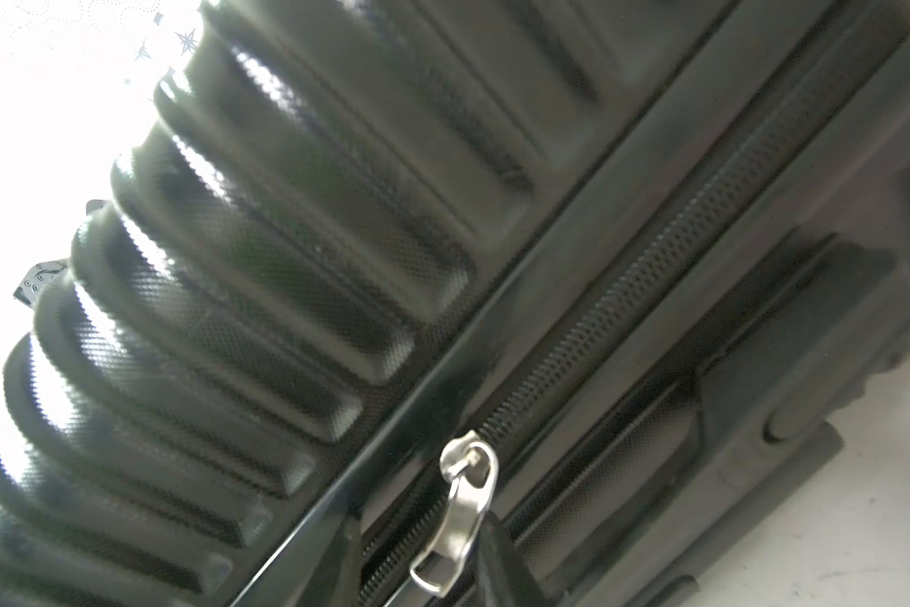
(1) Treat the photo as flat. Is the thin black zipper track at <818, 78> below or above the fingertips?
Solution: Above
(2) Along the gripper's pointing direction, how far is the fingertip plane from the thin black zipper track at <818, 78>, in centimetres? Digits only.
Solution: 1.8
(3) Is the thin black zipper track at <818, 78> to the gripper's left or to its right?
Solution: right
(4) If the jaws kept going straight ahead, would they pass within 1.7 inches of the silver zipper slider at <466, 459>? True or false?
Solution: True
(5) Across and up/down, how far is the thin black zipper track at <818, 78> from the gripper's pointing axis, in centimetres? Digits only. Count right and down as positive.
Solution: 7.5, -9.5
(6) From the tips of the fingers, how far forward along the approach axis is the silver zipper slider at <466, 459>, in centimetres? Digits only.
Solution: 0.7
